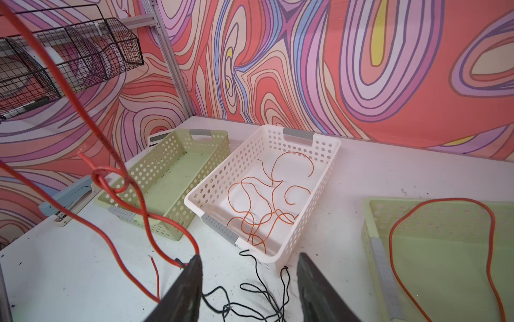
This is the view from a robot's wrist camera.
[INFO] the white basket at 266,144 horizontal offset from tool tip: right 6.4 centimetres
[INFO] the pale green basket at 439,239 horizontal offset from tool tip: right 31.1 centimetres
[INFO] the white basket at 266,144 offset from the gripper tips along pointing direction: 43.0 centimetres
[INFO] fingers to the pale green basket at 439,239 forward along the gripper's axis: 13.8 centimetres
